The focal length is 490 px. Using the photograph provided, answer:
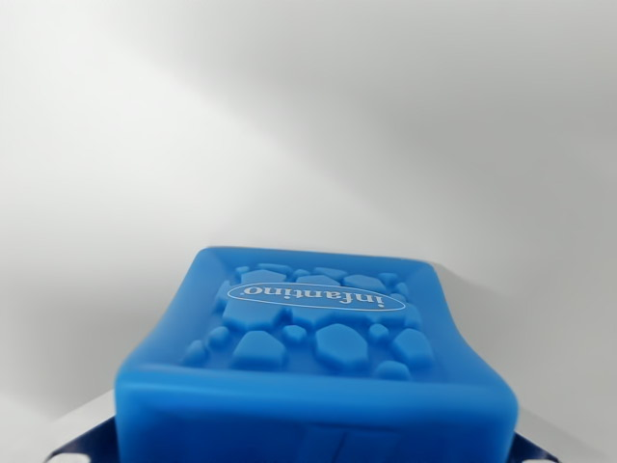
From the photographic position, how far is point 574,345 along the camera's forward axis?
0.119 m

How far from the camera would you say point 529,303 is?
0.381 feet

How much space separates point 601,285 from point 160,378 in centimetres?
10.0

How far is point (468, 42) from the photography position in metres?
0.100

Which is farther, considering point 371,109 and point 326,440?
point 371,109

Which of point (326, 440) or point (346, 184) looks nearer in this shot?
point (326, 440)

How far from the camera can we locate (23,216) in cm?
11.2

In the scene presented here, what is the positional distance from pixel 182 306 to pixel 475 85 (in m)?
0.074

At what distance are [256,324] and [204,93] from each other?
52 mm

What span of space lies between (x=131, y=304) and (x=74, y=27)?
2.43 inches

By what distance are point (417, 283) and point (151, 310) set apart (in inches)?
2.49

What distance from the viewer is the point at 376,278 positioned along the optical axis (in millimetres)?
101

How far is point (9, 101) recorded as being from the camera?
10.4cm

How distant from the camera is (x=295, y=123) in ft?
0.345

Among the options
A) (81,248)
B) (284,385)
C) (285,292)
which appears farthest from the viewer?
(81,248)

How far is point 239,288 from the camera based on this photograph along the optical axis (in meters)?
0.092

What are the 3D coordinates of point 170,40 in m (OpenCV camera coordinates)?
(-0.030, -0.040, 0.101)

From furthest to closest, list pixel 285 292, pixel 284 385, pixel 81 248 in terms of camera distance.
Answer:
1. pixel 81 248
2. pixel 285 292
3. pixel 284 385

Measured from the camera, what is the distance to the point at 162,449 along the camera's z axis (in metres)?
0.072

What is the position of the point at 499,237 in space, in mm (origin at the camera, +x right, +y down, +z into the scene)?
(42, 1, 112)

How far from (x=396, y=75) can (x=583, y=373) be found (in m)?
0.085

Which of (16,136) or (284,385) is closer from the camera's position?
(284,385)

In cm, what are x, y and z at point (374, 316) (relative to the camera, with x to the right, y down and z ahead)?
(1.0, 1.5, 8.6)
